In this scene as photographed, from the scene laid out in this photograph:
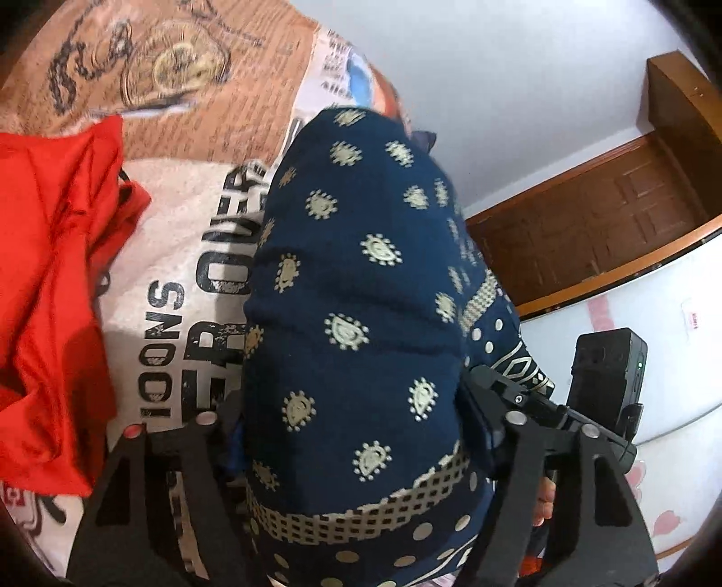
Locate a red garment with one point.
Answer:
[50, 271]

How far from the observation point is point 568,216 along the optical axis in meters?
1.46

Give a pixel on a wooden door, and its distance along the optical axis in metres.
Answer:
[587,235], 1.358 metres

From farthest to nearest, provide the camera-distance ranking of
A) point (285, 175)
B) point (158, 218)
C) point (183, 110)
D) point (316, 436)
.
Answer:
point (183, 110), point (158, 218), point (285, 175), point (316, 436)

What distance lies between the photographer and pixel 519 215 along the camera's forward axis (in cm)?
174.0

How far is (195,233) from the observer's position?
5.74 inches

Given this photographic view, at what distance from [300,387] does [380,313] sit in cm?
3.2

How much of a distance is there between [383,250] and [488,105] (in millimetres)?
1548

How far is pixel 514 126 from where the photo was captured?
1.22 meters

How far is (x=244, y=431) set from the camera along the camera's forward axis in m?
0.07

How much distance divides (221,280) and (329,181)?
8.6 cm

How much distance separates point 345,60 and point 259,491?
0.47 metres

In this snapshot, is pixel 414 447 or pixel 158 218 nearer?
pixel 414 447

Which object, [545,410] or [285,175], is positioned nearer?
[285,175]

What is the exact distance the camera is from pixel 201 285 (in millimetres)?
135

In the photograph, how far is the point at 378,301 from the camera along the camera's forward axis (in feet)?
0.27

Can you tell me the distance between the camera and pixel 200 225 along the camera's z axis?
0.15 metres

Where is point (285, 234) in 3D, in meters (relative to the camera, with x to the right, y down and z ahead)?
(-0.027, -0.021, 0.096)

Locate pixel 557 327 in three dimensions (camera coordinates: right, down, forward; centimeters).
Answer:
(88.7, 15.8, 101.5)
